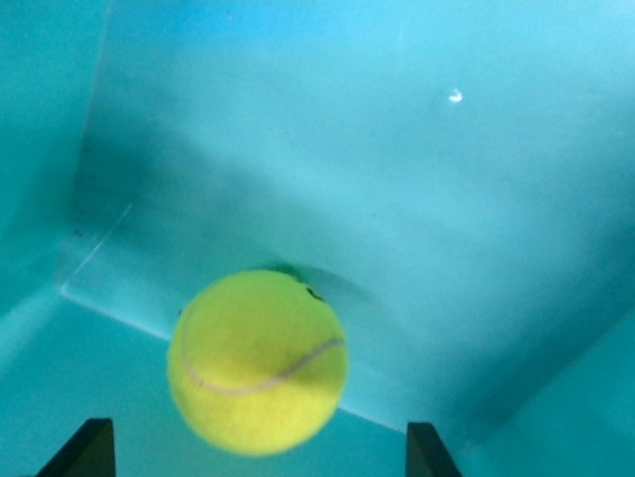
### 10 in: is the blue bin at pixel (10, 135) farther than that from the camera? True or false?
False

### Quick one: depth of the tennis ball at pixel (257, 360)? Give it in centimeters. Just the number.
16.7

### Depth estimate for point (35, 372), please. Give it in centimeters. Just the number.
19.2

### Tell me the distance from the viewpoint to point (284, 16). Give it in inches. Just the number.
6.0

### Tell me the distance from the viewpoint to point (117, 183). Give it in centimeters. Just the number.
19.1

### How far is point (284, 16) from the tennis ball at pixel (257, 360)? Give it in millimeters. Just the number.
111

